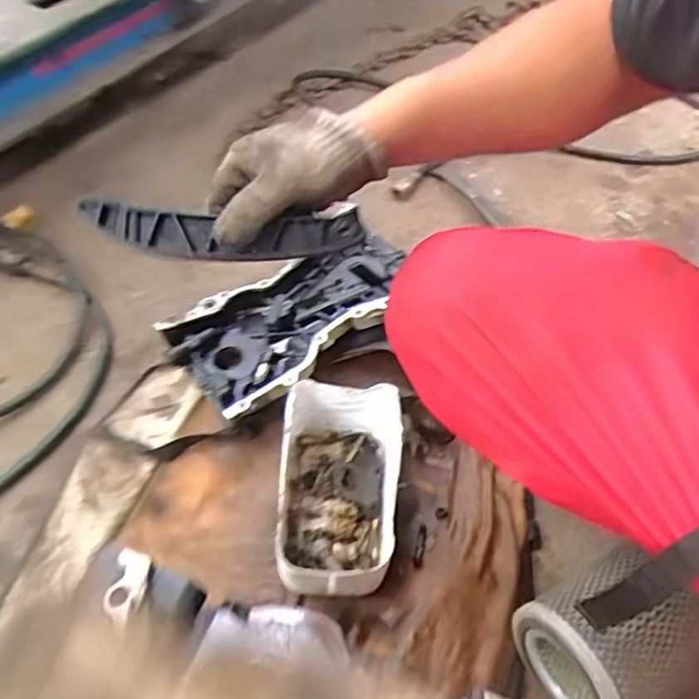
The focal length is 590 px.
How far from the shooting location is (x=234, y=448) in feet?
2.347

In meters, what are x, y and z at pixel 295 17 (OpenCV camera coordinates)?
(-0.144, -0.879, 1.565)

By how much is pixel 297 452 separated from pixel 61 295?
1.511 ft

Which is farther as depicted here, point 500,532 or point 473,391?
point 500,532

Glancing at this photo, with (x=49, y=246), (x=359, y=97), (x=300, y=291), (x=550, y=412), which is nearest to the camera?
(x=550, y=412)

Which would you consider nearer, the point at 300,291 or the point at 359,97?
the point at 300,291

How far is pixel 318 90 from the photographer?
131.0 centimetres

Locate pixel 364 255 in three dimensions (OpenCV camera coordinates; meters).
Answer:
(0.021, -0.139, 0.871)

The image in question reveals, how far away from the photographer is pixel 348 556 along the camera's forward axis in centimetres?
62.7

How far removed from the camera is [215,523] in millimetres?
669

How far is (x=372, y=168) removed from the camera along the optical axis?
0.439m

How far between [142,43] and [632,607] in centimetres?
115.9

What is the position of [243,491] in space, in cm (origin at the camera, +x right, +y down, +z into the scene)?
(-12.4, 16.6, 68.9)

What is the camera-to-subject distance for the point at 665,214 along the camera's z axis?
42.06 inches

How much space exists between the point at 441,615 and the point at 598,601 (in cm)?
21.6

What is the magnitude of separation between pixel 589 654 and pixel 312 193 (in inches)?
17.21

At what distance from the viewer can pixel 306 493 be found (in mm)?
686

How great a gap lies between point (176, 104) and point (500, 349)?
1108 millimetres

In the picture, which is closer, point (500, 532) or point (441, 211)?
point (500, 532)

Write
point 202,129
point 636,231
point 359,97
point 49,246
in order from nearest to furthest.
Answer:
point 49,246 → point 636,231 → point 202,129 → point 359,97

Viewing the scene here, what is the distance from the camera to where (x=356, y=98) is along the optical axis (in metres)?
1.388

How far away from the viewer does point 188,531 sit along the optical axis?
2.165 ft

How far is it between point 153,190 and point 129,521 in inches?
24.53
